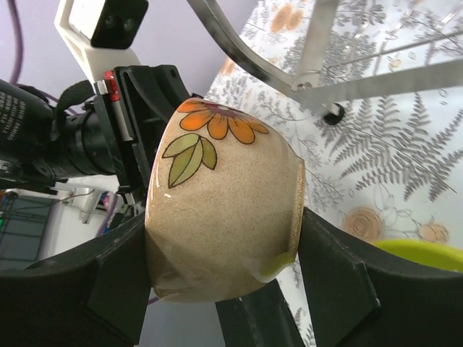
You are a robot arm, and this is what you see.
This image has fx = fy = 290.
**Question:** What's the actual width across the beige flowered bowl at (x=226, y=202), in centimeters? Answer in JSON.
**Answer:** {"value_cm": 6.4}

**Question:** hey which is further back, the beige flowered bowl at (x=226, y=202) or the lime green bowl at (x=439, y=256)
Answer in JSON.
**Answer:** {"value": "lime green bowl"}

